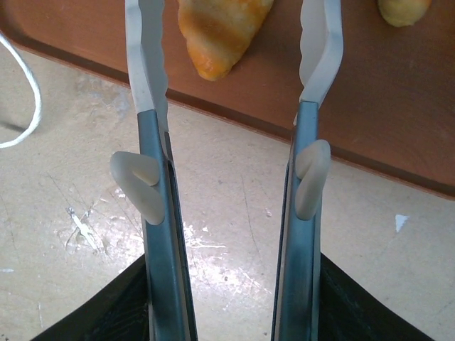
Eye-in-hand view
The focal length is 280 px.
In the eye-in-hand camera, the up/down gap between the gripper's aim and the orange-brown pastry at (218, 28) is seven centimetres up.
The tray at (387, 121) is positioned to the gripper's right.
Taken left-right from the claw, the orange-brown pastry at (218, 28) is located one centimetre left.
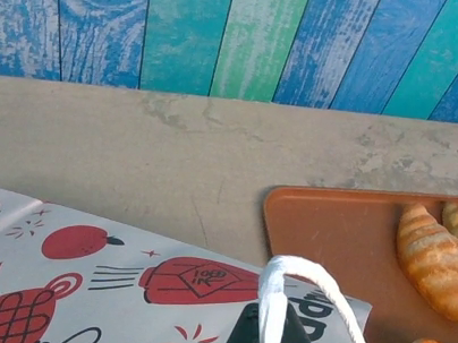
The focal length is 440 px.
The brown tray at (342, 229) is positioned to the gripper's right.
